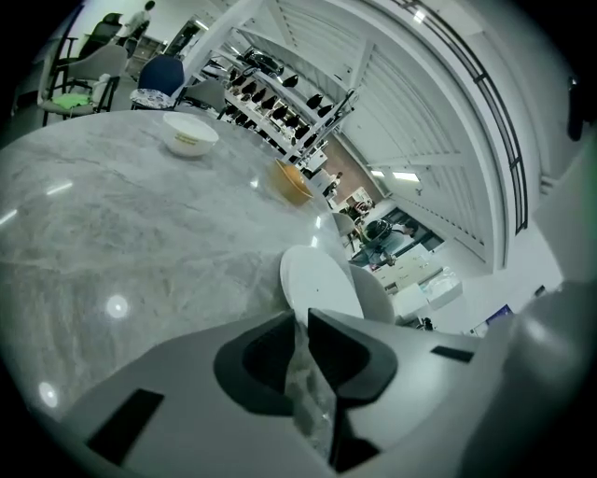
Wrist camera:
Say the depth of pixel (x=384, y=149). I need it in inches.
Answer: About 120.6 in.
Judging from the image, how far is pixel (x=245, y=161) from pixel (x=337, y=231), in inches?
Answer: About 16.9 in.
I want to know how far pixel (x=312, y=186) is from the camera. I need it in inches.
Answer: About 32.7 in.
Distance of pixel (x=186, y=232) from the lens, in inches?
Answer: About 4.8 in.
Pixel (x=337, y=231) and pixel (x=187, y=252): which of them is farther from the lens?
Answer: Pixel (x=337, y=231).
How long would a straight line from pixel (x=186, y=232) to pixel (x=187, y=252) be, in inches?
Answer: About 0.9 in.
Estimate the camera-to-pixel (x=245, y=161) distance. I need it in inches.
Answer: About 13.2 in.
